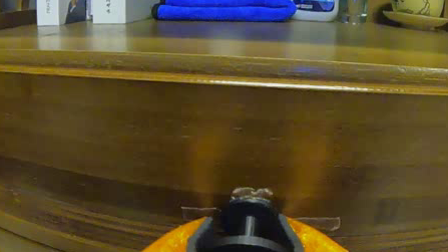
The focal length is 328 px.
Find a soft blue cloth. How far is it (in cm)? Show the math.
Pixel: (226, 11)
Opposite edges: (157, 7), (295, 7)
Size in pixels = 295 - 157 = 138 px
Real size ≈ 13.4 cm
Distance from the camera = focal length × real size / size in pixels = 328 × 13.4 / 138 = 31.8 cm
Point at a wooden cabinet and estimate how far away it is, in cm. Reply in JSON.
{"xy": [266, 139], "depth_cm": 13.5}
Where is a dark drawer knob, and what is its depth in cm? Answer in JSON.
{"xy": [245, 250], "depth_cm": 10.8}
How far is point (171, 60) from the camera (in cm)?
13.6
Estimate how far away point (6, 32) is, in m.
0.221
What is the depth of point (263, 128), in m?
0.133
